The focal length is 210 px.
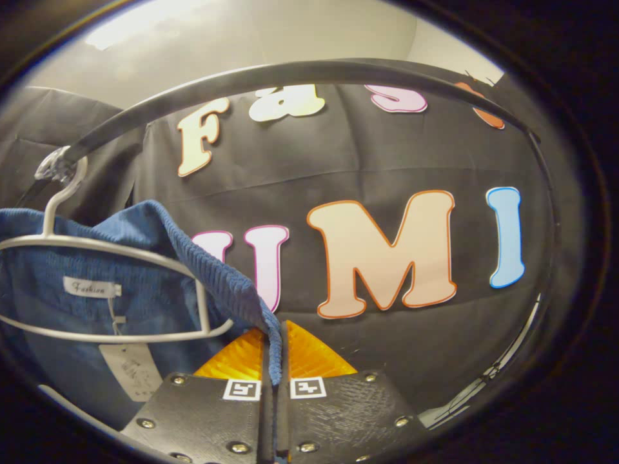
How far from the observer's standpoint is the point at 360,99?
0.489m

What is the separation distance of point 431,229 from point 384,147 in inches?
9.96

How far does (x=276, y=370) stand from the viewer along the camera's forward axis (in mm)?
76

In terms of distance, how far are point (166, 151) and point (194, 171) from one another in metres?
0.246

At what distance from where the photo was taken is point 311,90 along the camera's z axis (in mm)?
517

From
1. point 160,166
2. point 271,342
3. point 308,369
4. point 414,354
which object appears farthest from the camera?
point 160,166

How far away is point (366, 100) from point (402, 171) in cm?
28.6

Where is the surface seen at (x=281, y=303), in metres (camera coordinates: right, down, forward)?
(-0.066, 0.204, 0.487)

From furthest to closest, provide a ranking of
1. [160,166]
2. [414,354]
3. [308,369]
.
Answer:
[160,166] > [414,354] > [308,369]

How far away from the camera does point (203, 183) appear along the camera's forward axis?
581mm

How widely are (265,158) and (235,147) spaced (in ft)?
0.418

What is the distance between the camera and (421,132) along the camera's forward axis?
443 mm

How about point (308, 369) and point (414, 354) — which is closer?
point (308, 369)

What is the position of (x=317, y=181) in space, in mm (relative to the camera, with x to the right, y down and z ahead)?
(23, -140, 492)

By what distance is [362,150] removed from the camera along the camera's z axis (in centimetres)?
47.3

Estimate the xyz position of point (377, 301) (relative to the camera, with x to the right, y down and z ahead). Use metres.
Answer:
(0.165, 0.180, 0.442)

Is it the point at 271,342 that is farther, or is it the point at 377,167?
the point at 377,167

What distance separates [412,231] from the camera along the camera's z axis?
0.428m

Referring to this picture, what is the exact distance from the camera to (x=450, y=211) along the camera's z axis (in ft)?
1.325

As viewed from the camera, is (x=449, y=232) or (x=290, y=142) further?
(x=290, y=142)

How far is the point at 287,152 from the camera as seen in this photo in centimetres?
51.7

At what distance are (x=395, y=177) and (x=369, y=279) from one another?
274 mm

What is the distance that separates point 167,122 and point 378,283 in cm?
110.1
